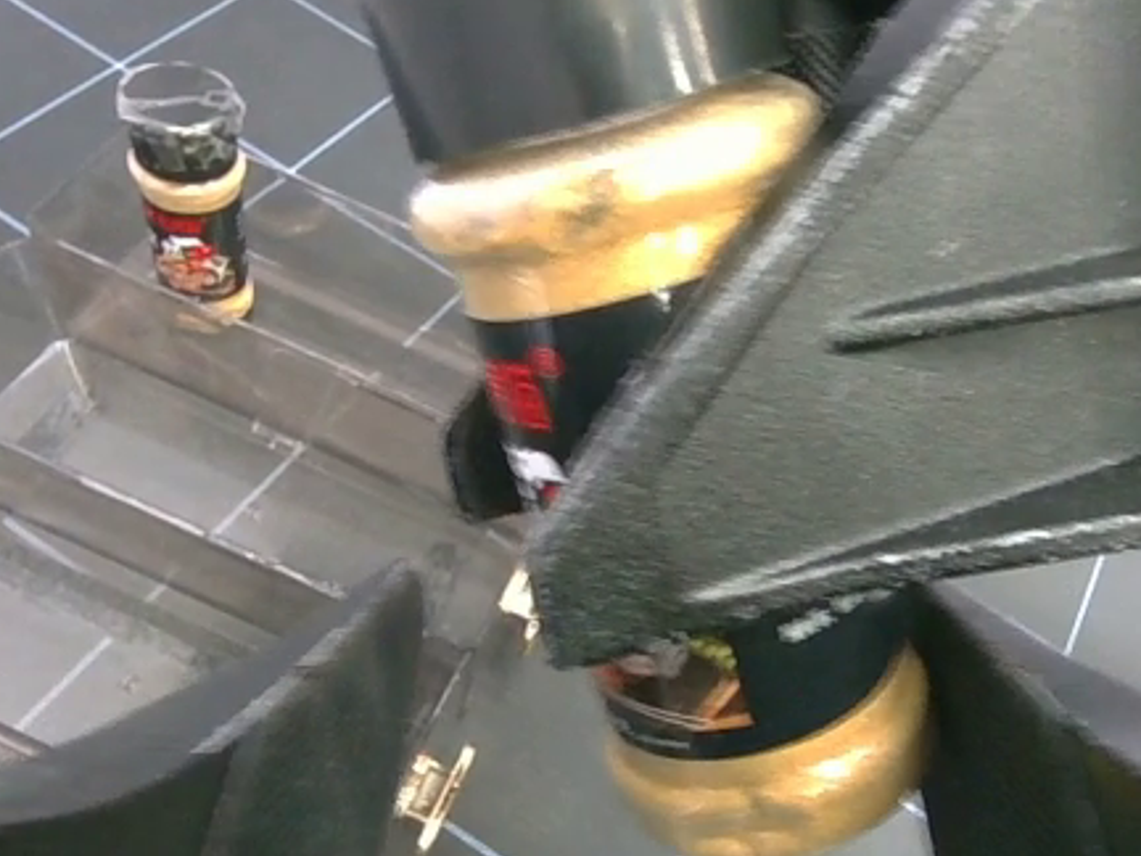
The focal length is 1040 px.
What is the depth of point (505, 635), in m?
0.384
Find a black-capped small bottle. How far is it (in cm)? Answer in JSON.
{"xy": [180, 109], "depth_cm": 36.6}
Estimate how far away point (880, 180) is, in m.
0.088
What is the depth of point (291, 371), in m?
0.401
